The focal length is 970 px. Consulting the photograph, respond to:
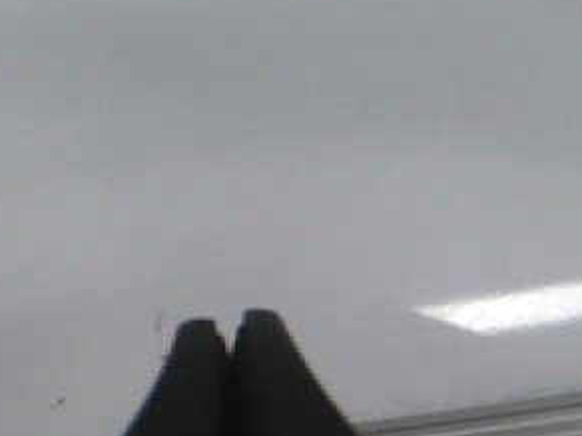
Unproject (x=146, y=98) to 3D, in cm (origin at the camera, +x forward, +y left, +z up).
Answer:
(19.1, 2.9, 2.4)

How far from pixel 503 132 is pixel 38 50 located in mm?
93

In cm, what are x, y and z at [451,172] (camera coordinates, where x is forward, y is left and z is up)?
(18.6, -3.0, 0.9)

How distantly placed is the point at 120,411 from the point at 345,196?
5.9 centimetres

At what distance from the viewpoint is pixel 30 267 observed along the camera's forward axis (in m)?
0.191

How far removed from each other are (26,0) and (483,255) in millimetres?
103

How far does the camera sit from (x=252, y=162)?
189 mm

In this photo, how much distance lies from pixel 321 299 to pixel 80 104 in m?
0.061

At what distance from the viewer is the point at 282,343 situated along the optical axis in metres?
0.106

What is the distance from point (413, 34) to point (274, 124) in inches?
1.26

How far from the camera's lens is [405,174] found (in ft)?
0.613

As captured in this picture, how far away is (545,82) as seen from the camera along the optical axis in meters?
0.186

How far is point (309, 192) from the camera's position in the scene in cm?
18.8

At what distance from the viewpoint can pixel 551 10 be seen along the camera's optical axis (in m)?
0.186

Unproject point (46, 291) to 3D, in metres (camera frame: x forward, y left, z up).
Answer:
(0.190, 0.048, -0.014)

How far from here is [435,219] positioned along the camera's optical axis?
0.186 metres

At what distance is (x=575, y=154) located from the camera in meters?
0.184

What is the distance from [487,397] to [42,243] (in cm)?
8.8
